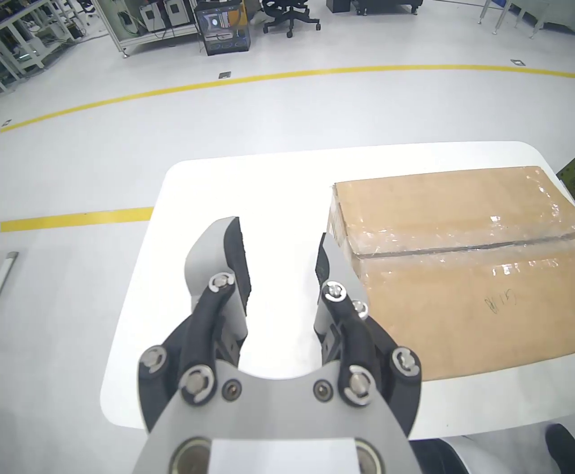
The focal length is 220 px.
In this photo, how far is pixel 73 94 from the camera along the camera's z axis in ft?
7.511

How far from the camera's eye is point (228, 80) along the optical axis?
204.5 cm

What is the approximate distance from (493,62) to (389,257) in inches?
127.62

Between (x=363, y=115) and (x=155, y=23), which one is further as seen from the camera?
(x=155, y=23)

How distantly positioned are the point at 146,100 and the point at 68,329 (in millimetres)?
2086

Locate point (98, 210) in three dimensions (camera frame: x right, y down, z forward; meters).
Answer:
(-1.201, -0.193, 1.366)

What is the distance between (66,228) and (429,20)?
4452mm

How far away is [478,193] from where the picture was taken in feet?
0.880

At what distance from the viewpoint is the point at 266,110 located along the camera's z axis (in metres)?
1.749

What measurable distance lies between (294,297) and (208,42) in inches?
122.10

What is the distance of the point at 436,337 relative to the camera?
0.200 m

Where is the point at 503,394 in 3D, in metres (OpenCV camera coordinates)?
(0.346, 0.240, 0.290)

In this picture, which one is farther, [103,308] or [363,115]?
[363,115]

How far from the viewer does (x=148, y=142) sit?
167.8 centimetres

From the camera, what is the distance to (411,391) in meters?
0.067

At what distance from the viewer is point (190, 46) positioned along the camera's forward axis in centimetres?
254.7

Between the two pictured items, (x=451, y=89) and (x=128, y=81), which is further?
(x=128, y=81)

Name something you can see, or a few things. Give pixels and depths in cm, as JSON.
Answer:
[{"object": "box", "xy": [449, 269], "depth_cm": 22.2}]
